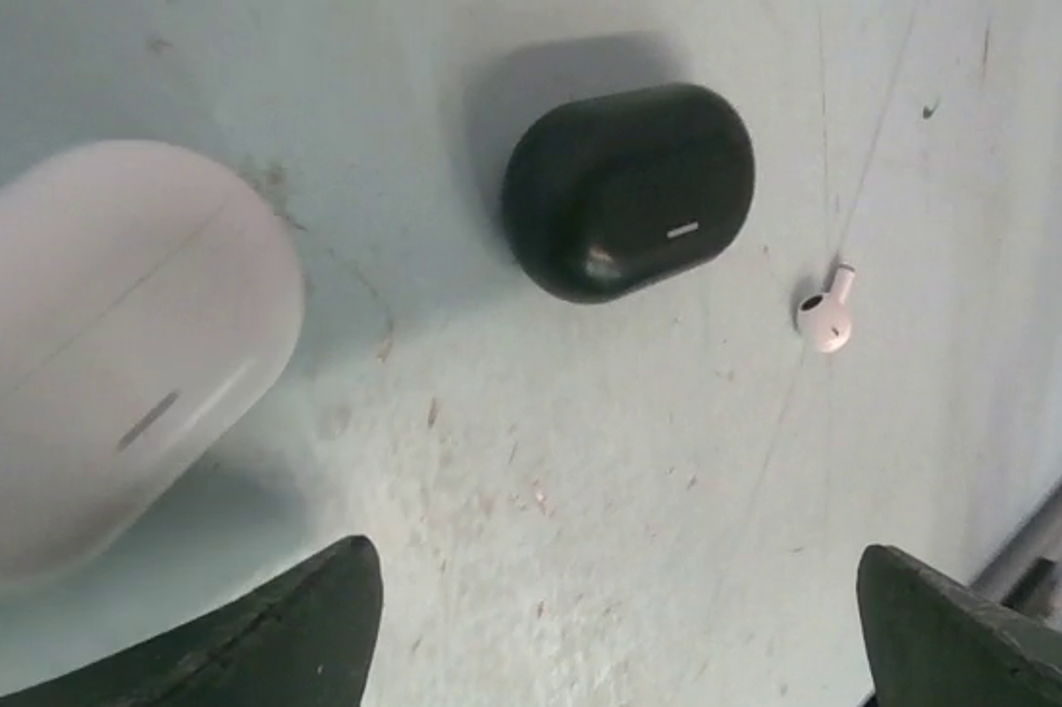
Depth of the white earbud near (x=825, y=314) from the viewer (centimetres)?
Estimated at 26 cm.
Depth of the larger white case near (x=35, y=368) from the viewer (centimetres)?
Estimated at 10 cm.
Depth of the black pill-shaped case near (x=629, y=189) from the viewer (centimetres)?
Estimated at 16 cm.
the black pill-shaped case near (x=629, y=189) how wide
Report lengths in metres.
I'd put it at 0.04 m.
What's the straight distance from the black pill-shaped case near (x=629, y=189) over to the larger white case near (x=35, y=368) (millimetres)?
Somewhere around 104 mm.
